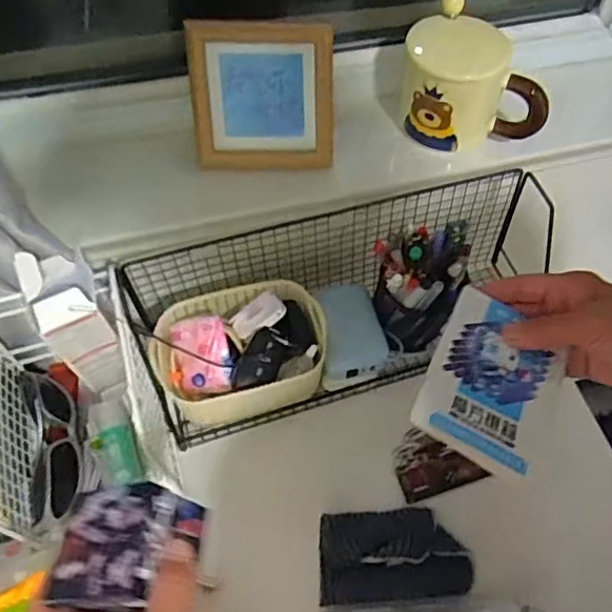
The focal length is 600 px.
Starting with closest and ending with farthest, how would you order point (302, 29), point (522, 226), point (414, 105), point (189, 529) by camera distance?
1. point (189, 529)
2. point (302, 29)
3. point (414, 105)
4. point (522, 226)

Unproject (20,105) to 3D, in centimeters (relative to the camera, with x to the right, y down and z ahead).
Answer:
(-24.7, -17.7, 53.9)

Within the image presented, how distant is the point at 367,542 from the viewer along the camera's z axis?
0.536 meters

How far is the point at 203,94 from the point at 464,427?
34.1 centimetres

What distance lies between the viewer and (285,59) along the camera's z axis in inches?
19.51

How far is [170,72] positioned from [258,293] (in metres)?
0.225

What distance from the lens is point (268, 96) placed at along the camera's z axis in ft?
1.702

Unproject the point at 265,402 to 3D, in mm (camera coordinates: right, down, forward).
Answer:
(-34, 87, 558)

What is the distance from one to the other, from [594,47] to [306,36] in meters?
0.341

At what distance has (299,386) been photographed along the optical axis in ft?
1.817

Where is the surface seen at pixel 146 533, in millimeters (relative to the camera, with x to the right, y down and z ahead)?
(-82, 119, 331)

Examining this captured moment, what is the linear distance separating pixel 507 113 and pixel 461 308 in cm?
26.5

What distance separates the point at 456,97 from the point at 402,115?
7.9 centimetres

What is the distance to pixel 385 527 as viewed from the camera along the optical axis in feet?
1.795

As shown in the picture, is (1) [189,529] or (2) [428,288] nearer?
(1) [189,529]

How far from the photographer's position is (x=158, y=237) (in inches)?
20.79

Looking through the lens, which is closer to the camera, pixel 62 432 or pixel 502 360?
pixel 502 360

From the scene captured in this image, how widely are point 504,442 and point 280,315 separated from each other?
0.959 ft

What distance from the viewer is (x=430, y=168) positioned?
0.560 metres

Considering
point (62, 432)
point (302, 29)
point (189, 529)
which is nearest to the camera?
point (189, 529)

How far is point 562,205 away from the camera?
3.467 feet

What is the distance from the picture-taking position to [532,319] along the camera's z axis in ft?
1.301

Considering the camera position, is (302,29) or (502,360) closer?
(502,360)
